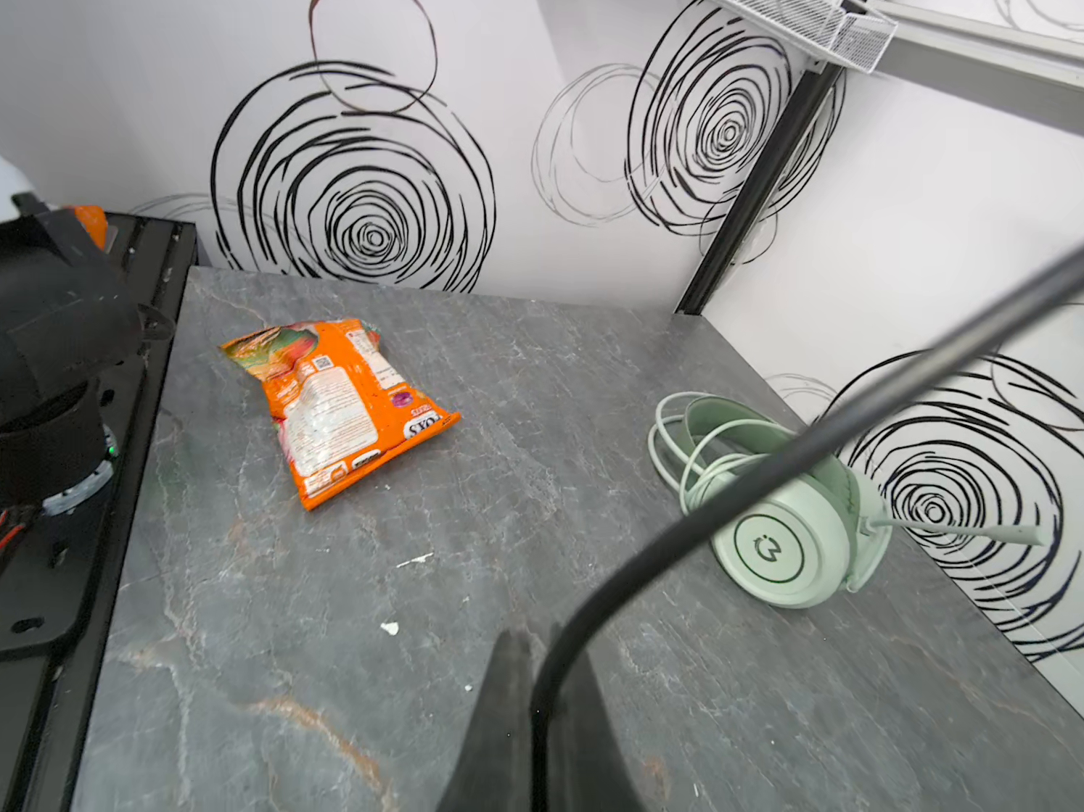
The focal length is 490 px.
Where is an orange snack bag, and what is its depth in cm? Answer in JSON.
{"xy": [350, 415], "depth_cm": 35.5}
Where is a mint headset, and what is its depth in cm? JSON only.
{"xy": [805, 544], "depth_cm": 35.7}
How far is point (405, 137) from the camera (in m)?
0.540
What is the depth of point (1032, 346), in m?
0.505
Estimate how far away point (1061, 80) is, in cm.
45.5
